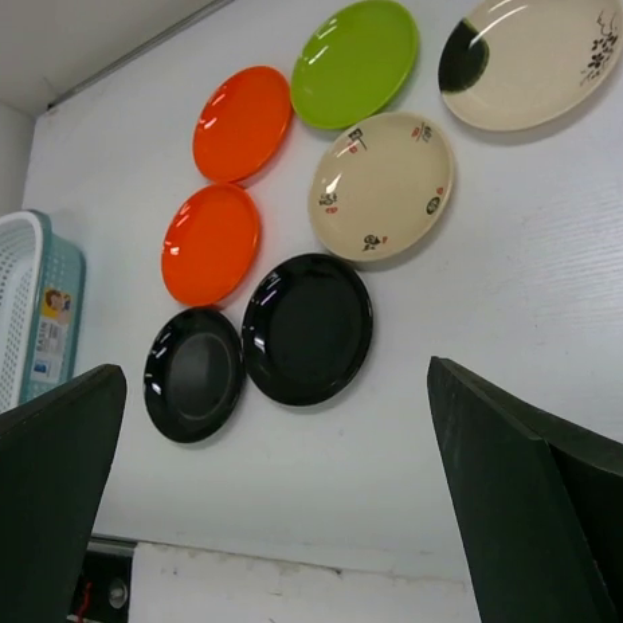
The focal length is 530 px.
**Question:** Quick one: lateral offset from the jaws to the black plate at (308, 320)?
**Answer:** Roughly 2.0 centimetres right.

**Question:** Tell me the sideways offset of the beige plate at (379, 194) relative to the end effector.
**Answer:** Probably 8.9 centimetres right.

**Question:** How far does the hand have to reach forward to get level with the beige plate at (379, 194)?
**Answer:** Still 33.0 centimetres.

